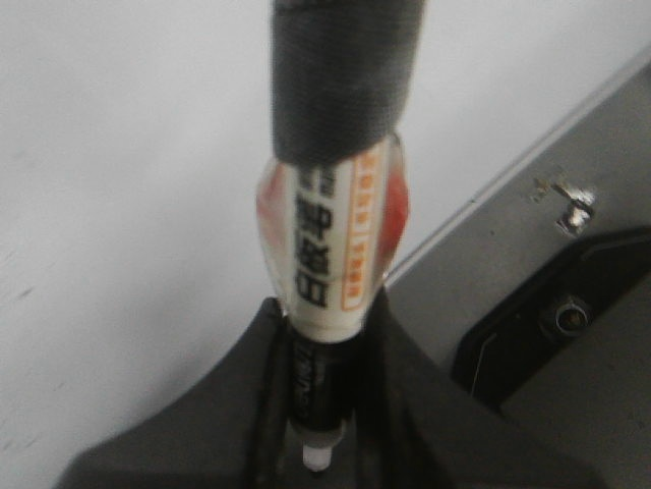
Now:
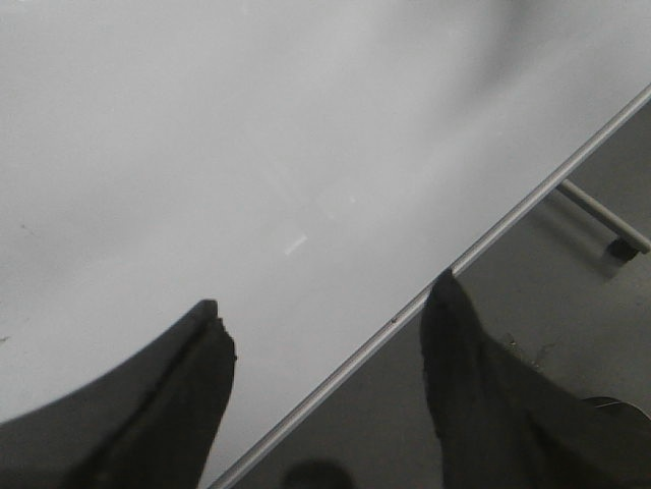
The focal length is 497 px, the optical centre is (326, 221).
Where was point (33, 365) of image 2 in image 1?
[74, 307]
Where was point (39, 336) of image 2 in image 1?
[74, 278]
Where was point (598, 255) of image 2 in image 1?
out of view
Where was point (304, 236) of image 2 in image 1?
hidden
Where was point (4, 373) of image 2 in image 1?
[43, 320]
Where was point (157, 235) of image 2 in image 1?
[198, 144]
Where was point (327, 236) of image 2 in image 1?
[406, 116]
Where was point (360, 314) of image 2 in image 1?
[437, 198]
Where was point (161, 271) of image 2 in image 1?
[208, 186]
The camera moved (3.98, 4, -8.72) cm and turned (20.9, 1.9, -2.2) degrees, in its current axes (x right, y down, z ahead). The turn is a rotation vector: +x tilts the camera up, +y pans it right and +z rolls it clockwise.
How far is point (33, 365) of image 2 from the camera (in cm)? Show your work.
Same point in image 1: (74, 307)
Lens distortion: small
With the camera's turn undone = (74, 307) rotated by (-20.9, -1.9, 2.2) degrees = (7, 508)
Disparity in y = 508 - 365 = 143 px
Pixels from centre = 508 - 221 = 287 px
Depth = (focal length · move down - pixels from centre · move ahead) / disparity = (497 · 4 - 287 · (-8.72)) / 143 = (1988 - (-2502.64)) / 143 = 4490.64 / 143 = 31.4 cm
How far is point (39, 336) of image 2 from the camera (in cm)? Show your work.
Same point in image 1: (74, 278)
Lens distortion: small
With the camera's turn undone = (74, 278) rotated by (-20.9, -1.9, 2.2) degrees = (16, 470)
Disparity in y = 470 - 336 = 134 px
Pixels from centre = 470 - 221 = 249 px
Depth = (focal length · move down - pixels from centre · move ahead) / disparity = (497 · 4 - 249 · (-8.72)) / 134 = (1988 - (-2171.28)) / 134 = 4159.28 / 134 = 31.0 cm
